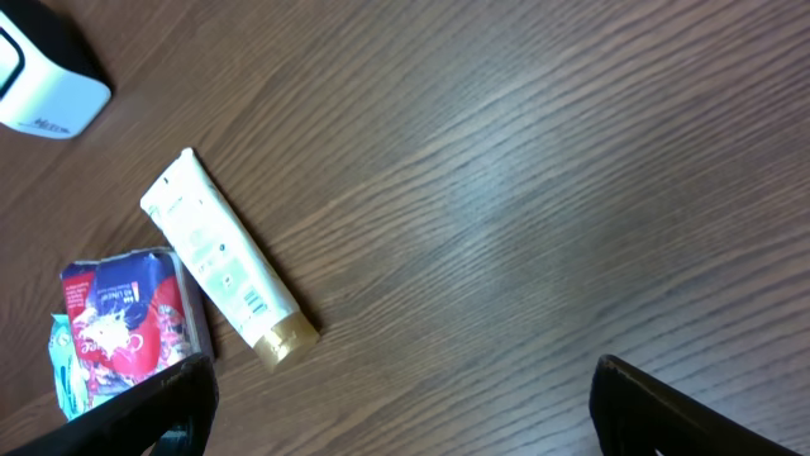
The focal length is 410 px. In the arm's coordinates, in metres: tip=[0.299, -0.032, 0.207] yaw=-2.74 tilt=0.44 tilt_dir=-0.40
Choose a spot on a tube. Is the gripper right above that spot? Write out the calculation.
Tube: pixel (184, 203)
Going straight down, the gripper lands at: (494, 241)
Offset right in the picture ≈ -0.271 m
Offset up in the picture ≈ 0.020 m
Picture right, in the arm's axes = (cos(yaw), sin(yaw)) = (cos(-2.74), sin(-2.74)) = (-0.920, -0.391)
Picture up, in the arm's axes = (-sin(yaw), cos(yaw)) = (0.391, -0.920)
Move = offset right × picture right + offset up × picture up = -0.271 × (-0.920, -0.391) + 0.020 × (0.391, -0.920) = (0.257, 0.088) m
Goal = tip + move = (0.299, -0.032) + (0.257, 0.088) = (0.556, 0.056) m
Length of the move = √(0.257² + 0.088²) = 0.272 m
Lined up (within 0.02 m)? 0.272 ≥ 0.02, so no
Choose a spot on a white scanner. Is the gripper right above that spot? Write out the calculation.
White scanner: pixel (55, 90)
Going straight down, the gripper lands at: (494, 241)
Offset right in the picture ≈ -0.392 m
Offset up in the picture ≈ 0.122 m
Picture right, in the arm's axes = (cos(yaw), sin(yaw)) = (cos(-2.74), sin(-2.74)) = (-0.920, -0.391)
Picture up, in the arm's axes = (-sin(yaw), cos(yaw)) = (0.391, -0.920)
Move = offset right × picture right + offset up × picture up = -0.392 × (-0.920, -0.391) + 0.122 × (0.391, -0.920) = (0.408, 0.041) m
Goal = tip + move = (0.299, -0.032) + (0.408, 0.041) = (0.707, 0.009) m
Length of the move = √(0.408² + 0.041²) = 0.410 m
Lined up (within 0.02 m)? 0.410 ≥ 0.02, so no
